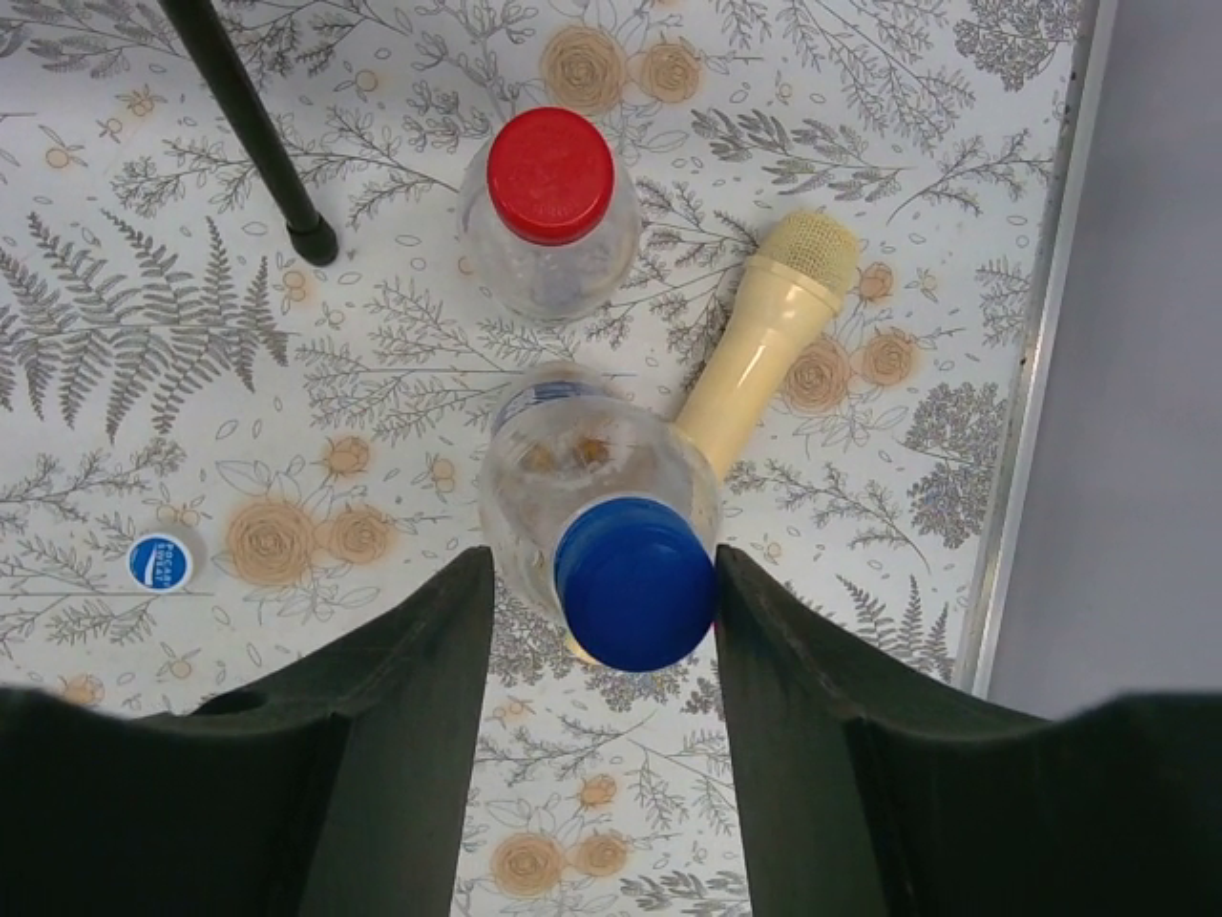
The width across the screwed-on blue cap works out to 2.9 cm.
The straight-line distance between the cream stick at column 755, row 354 and the screwed-on blue cap at column 636, row 583 is 22.3 cm.
The camera depth at the cream stick is 33.8 cm.
Of the red-capped bottle and the screwed-on blue cap, the one in front from the camera's view is the screwed-on blue cap.
